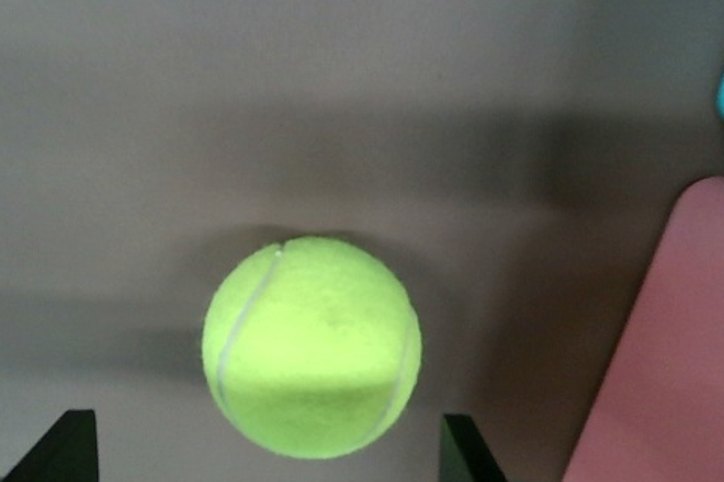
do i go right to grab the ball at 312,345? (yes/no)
yes
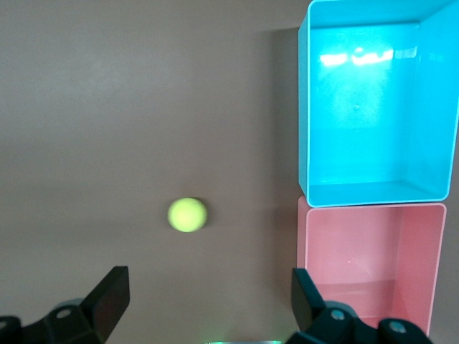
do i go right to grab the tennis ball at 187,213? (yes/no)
no
